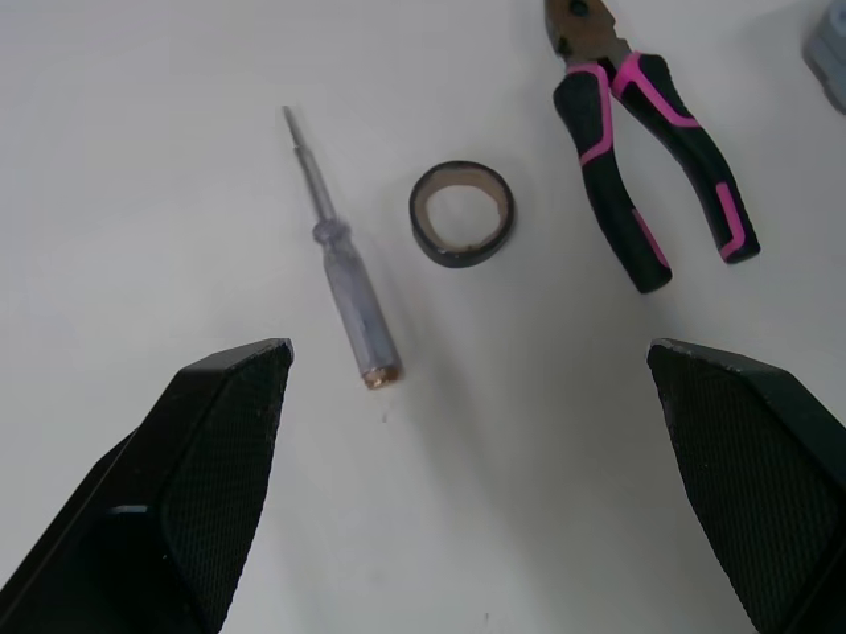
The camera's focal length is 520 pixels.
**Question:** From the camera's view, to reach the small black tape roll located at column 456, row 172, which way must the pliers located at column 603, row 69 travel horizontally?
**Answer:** left

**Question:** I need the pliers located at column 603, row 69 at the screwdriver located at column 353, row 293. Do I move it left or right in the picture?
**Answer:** left

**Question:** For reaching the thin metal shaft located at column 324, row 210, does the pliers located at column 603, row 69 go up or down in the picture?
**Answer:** down

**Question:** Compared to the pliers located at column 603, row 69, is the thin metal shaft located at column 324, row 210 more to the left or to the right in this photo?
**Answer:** left

